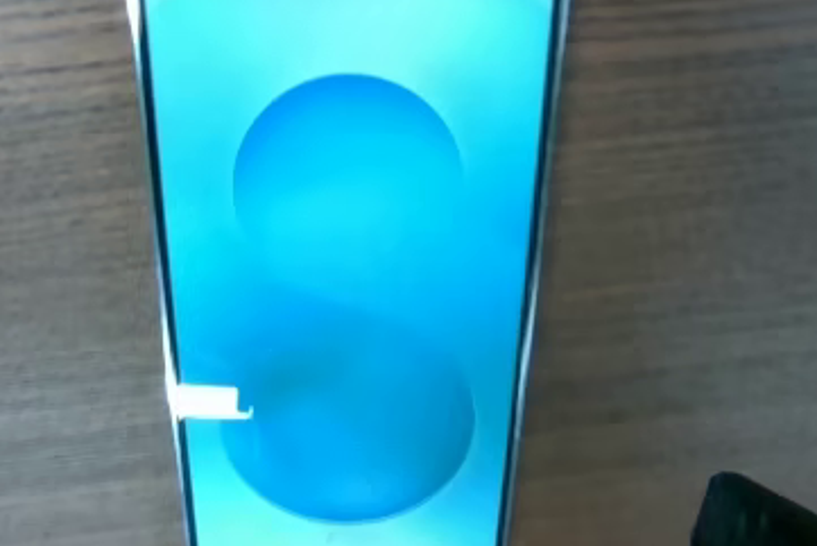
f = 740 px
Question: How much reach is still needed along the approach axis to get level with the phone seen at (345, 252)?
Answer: 57 mm

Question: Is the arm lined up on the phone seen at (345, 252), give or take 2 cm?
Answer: yes

